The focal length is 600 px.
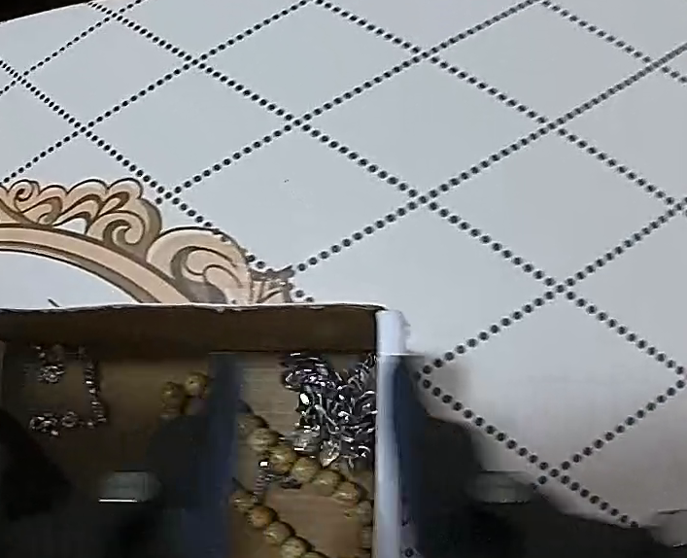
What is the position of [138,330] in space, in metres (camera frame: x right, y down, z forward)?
(-0.067, 0.018, 0.190)

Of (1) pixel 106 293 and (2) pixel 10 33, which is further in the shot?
(2) pixel 10 33

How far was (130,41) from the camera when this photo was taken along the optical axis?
0.275 m

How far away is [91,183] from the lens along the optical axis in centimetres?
25.8

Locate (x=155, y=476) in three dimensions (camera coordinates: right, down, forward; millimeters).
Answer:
(-31, 34, 93)

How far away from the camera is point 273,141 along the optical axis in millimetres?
250

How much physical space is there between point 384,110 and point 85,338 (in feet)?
0.502

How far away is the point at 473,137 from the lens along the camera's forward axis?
0.782ft

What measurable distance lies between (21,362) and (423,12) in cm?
24.3

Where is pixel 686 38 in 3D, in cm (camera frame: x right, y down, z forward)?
(16.6, -11.0, 23.5)

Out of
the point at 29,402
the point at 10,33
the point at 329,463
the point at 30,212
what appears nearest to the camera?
the point at 329,463

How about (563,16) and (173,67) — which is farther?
(173,67)

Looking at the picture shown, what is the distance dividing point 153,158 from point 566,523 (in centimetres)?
23.2

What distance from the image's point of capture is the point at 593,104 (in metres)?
0.234

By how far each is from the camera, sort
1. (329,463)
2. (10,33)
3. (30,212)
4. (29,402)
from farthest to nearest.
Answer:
(10,33)
(30,212)
(29,402)
(329,463)

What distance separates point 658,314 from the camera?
210mm

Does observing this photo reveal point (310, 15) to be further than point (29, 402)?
Yes

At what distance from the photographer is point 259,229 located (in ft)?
0.792

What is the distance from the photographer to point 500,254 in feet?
0.740

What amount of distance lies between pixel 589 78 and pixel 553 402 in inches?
5.47

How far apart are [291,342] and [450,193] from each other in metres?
0.087

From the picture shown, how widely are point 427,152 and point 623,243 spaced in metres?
0.088

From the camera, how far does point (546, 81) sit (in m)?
0.240
